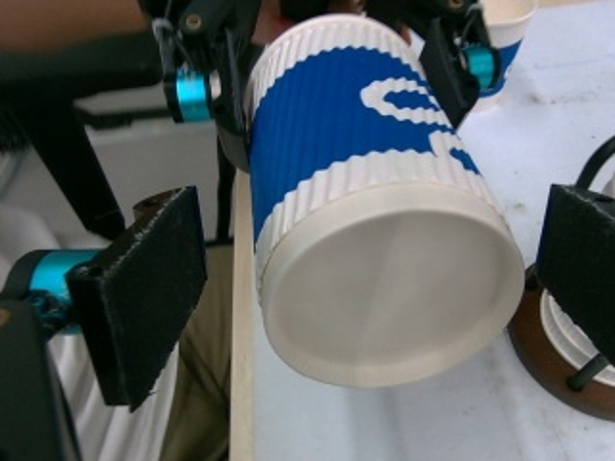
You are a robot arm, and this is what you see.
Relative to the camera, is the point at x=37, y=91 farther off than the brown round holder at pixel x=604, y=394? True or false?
true
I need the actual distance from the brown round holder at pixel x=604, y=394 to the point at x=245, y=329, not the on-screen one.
approximately 214 millimetres
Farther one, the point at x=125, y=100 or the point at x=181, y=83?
the point at x=125, y=100
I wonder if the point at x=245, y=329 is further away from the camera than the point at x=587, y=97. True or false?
false
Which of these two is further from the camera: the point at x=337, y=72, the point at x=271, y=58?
the point at x=271, y=58
